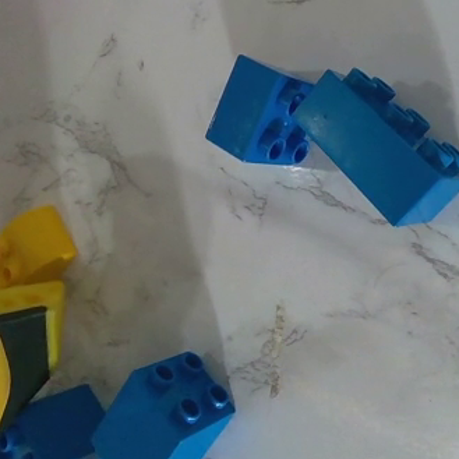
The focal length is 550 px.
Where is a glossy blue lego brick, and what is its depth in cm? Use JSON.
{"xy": [163, 423], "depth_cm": 19.1}
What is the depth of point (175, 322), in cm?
23.4
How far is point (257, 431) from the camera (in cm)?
20.7
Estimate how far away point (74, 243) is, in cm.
27.3
